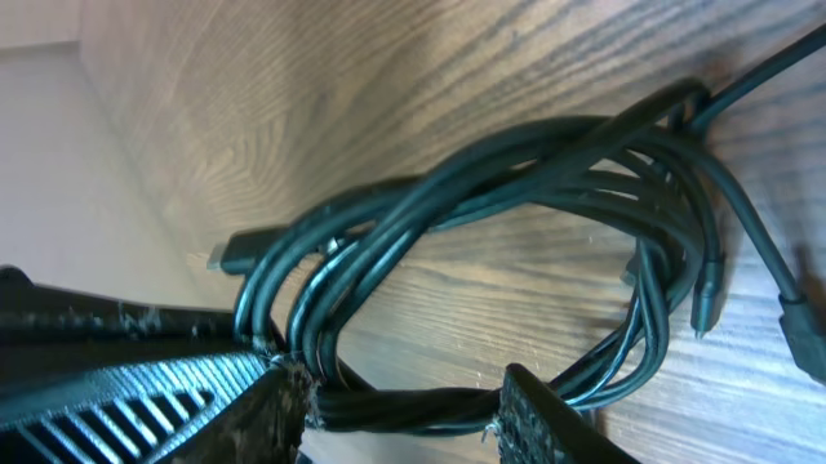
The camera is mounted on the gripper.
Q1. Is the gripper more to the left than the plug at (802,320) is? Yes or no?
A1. yes

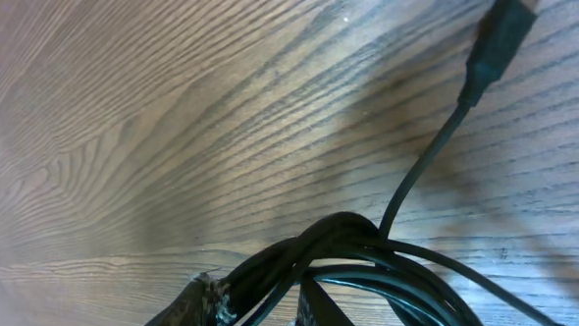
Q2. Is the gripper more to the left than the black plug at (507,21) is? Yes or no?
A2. yes

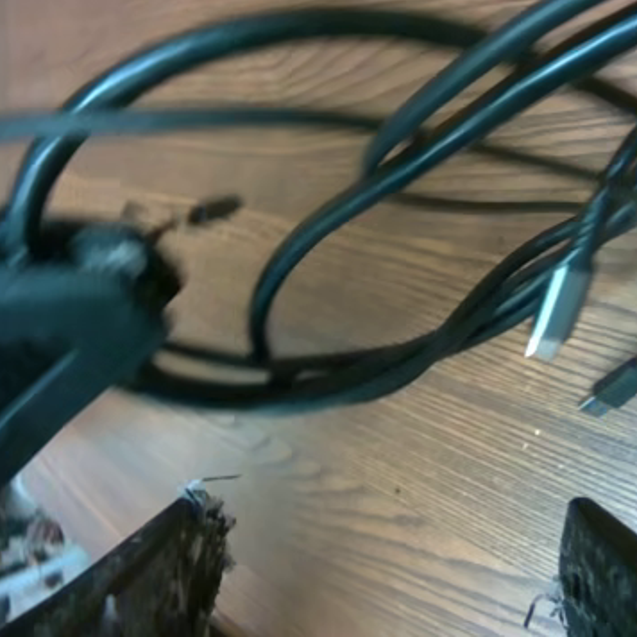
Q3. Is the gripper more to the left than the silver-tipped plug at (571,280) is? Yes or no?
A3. yes

